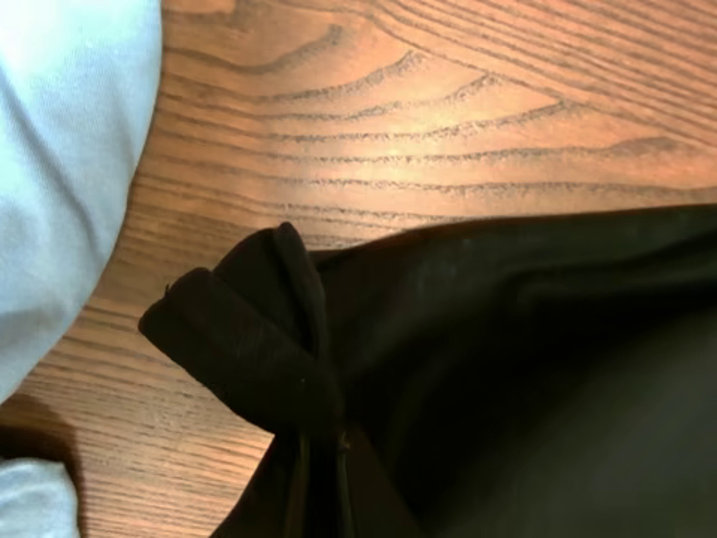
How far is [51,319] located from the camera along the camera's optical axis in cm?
16.5

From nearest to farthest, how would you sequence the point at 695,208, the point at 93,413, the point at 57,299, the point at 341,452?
the point at 341,452 < the point at 57,299 < the point at 93,413 < the point at 695,208

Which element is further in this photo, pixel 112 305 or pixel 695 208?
pixel 695 208

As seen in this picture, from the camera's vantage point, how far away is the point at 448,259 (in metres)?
0.204

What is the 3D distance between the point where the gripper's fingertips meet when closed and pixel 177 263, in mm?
117

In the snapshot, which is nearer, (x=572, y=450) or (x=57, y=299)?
(x=57, y=299)

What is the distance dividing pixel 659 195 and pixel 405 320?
0.400ft

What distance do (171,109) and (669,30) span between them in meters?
0.198

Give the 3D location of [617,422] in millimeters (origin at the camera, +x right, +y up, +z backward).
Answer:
(120, -71, -232)

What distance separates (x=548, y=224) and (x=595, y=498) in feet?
0.444

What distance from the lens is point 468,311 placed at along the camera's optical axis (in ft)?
0.694

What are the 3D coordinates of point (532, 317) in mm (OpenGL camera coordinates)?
(76, -21, -217)

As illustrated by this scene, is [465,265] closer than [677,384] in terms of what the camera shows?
Yes

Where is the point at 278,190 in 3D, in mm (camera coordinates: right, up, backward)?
(-31, 30, -186)

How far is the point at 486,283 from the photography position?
0.210m

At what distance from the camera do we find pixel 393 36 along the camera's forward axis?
0.182 metres

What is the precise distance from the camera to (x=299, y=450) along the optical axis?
0.076 m

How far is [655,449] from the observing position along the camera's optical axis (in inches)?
9.35

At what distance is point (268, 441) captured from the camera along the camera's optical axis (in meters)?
0.208

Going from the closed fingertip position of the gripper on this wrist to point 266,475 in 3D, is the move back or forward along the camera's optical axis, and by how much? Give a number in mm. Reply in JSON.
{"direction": "back", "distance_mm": 27}

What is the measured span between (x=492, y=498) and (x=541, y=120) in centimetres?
17.1

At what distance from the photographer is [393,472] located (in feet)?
0.718

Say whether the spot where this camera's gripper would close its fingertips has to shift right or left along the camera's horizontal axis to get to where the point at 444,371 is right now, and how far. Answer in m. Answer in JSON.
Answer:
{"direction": "right", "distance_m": 0.044}

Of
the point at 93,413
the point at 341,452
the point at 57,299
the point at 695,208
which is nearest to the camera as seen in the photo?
the point at 341,452

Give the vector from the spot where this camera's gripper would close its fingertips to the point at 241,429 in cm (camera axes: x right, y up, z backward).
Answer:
(-4.3, -3.5, -11.0)

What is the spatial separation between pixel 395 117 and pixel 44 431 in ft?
0.624

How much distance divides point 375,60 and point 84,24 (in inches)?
3.96
